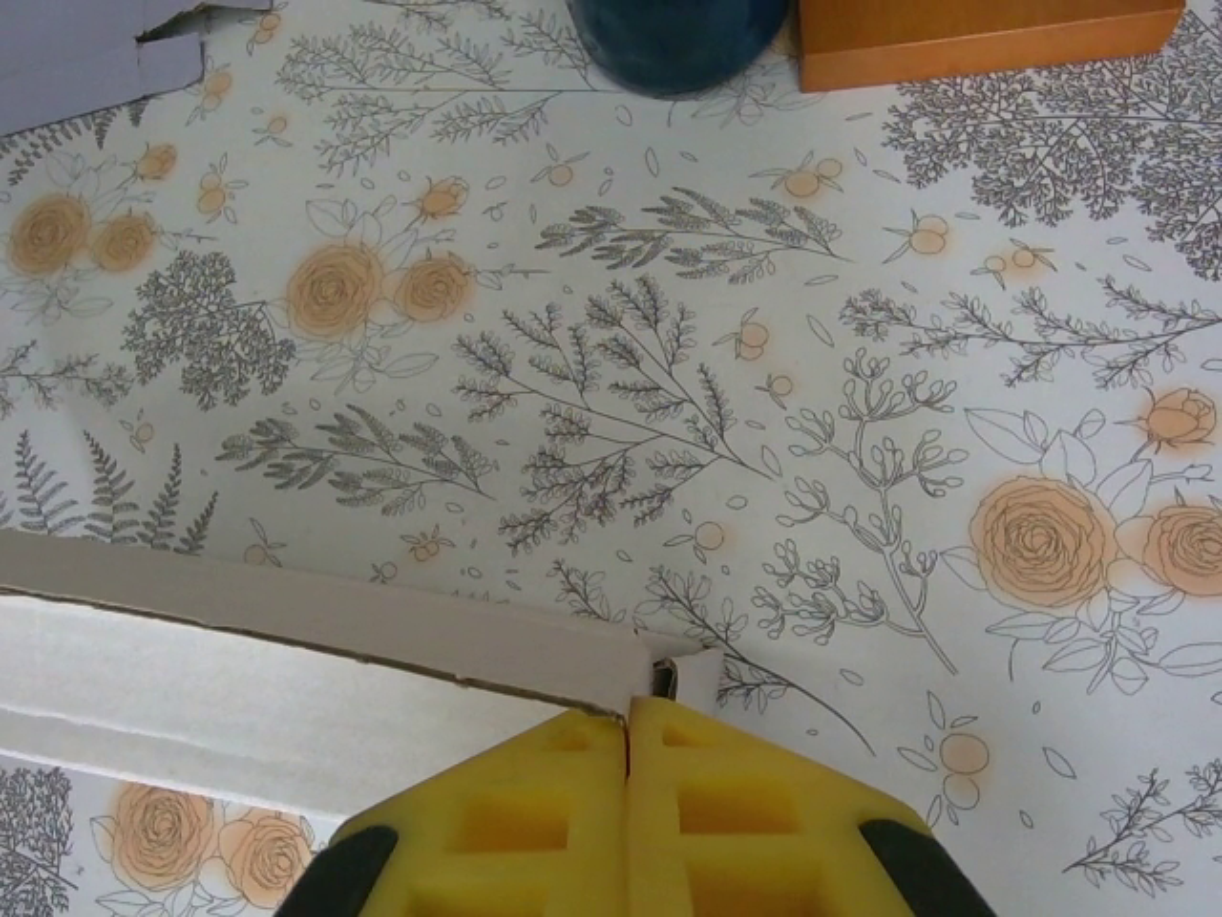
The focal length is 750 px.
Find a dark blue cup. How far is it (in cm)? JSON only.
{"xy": [655, 46], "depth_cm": 25.7}
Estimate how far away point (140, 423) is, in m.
0.288
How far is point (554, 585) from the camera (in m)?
0.241
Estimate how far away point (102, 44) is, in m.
0.339
